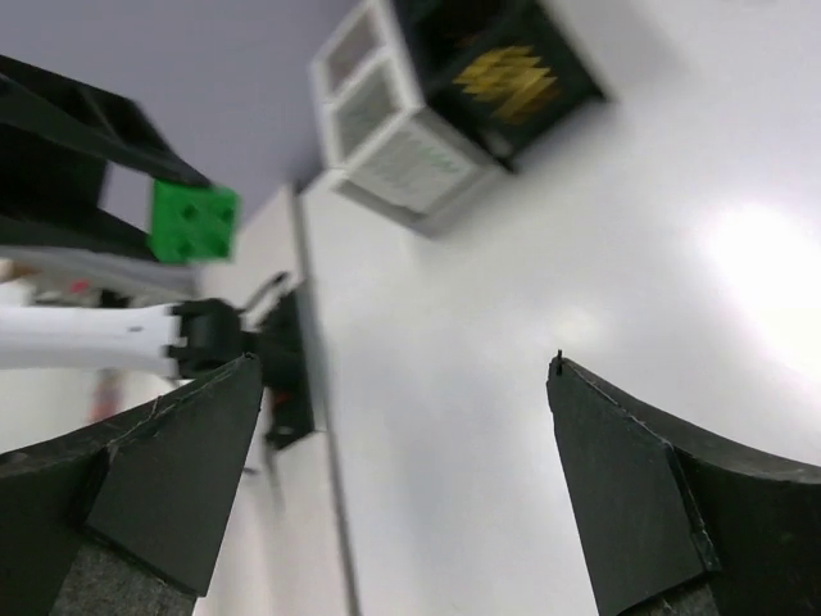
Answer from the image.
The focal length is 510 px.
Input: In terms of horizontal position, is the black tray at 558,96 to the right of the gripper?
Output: yes
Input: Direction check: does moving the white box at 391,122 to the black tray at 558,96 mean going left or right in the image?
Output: right
